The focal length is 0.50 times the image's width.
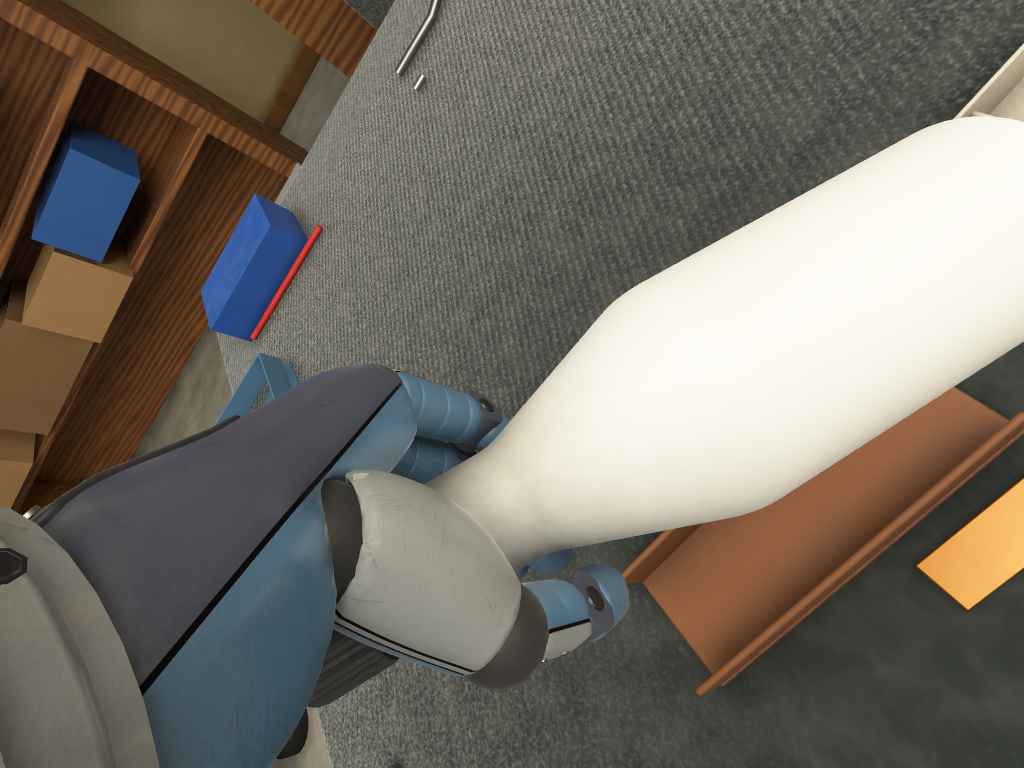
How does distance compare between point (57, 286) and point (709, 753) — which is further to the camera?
point (57, 286)

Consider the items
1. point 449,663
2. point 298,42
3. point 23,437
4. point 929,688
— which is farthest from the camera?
point 298,42

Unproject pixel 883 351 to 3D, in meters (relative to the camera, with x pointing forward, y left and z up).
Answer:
(0.114, -0.080, 0.007)

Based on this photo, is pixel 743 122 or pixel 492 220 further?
pixel 492 220

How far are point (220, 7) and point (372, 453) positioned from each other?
14.720ft

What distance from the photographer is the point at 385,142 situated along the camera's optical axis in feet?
3.709

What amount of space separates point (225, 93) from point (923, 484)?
4.519m

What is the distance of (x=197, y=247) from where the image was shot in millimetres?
3408

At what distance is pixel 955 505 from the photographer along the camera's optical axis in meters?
0.410

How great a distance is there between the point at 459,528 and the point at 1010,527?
0.485 metres

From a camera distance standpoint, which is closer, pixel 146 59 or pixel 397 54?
pixel 397 54

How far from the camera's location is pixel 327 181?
4.160 feet

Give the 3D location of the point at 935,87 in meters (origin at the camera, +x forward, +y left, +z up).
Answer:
(0.487, -0.391, 0.274)

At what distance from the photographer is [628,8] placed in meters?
0.763

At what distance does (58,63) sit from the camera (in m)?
2.578

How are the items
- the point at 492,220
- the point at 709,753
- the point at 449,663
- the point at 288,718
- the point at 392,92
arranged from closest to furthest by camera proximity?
the point at 288,718 → the point at 449,663 → the point at 709,753 → the point at 492,220 → the point at 392,92

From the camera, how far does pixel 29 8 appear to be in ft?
7.010

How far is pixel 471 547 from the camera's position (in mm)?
85

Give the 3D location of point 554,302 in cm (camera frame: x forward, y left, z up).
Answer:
(72.0, -5.8, 11.1)

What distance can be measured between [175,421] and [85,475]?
0.904 m

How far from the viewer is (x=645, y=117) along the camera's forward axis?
2.283 ft

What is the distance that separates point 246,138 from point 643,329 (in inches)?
129.76

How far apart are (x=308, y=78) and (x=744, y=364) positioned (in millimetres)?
4528
